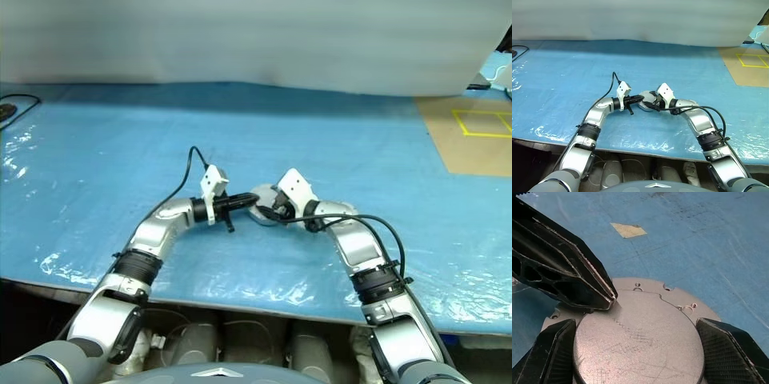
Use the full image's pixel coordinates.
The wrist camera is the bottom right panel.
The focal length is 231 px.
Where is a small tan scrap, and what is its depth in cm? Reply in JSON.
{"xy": [628, 230], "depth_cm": 22.9}
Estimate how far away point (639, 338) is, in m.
0.095
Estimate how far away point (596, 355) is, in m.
0.090
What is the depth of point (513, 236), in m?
0.097
